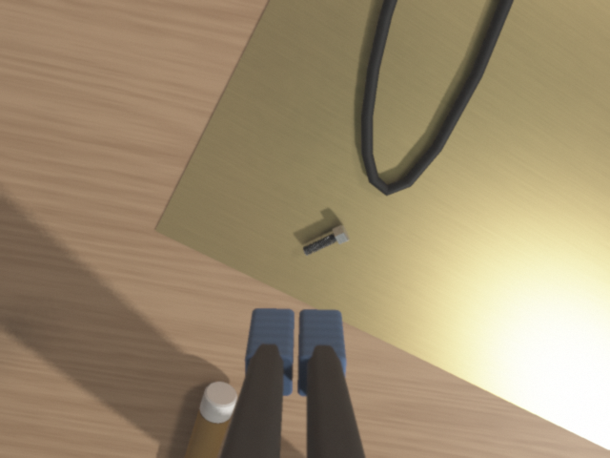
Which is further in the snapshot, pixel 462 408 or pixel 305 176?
pixel 462 408

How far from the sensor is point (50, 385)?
29.4 cm

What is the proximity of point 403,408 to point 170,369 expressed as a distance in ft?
0.440

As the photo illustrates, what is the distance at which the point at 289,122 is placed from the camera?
0.222 metres

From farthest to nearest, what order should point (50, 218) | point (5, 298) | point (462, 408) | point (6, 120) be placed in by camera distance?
point (462, 408) → point (5, 298) → point (50, 218) → point (6, 120)

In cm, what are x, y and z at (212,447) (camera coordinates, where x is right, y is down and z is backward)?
(-5.2, 12.2, -29.0)

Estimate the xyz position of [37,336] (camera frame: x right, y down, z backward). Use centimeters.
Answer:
(-14.3, 5.7, -27.7)

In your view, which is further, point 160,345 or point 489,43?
point 160,345

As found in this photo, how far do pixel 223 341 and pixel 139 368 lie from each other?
0.052 metres

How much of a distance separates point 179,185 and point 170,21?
0.070 metres

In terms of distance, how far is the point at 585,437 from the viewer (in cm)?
30.6

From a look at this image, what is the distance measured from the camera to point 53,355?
28.3cm

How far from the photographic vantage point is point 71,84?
21.6 centimetres

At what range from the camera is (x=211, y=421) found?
280 millimetres

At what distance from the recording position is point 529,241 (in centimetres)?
24.7

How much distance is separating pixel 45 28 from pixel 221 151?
0.084 m

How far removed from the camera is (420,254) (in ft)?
0.824
